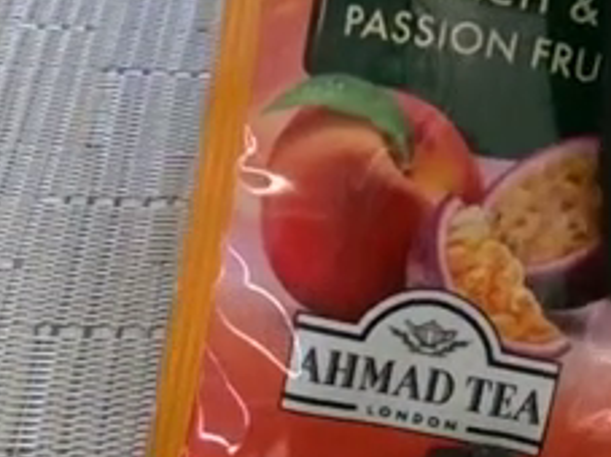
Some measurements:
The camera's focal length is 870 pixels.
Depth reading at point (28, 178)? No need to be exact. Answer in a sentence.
Seen from the camera, point (28, 178) lies at a depth of 178 millimetres.
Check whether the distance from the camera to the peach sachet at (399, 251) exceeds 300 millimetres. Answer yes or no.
No
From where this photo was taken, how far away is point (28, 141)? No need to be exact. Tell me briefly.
The camera is separated from point (28, 141) by 184 millimetres.
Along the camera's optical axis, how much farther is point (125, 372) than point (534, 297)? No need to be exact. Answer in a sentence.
Subtracting the depth of point (534, 297) from that of point (125, 372) gives 31 millimetres.
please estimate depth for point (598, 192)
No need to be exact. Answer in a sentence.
In this image, the depth of point (598, 192) is roughly 113 millimetres.
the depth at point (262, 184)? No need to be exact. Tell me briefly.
Point (262, 184) lies at roughly 124 millimetres from the camera.
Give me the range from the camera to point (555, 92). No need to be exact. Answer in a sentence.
From the viewpoint of this photo, point (555, 92) is 115 millimetres away.
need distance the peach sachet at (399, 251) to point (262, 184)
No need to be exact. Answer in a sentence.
The distance from the peach sachet at (399, 251) to point (262, 184) is 21 millimetres.
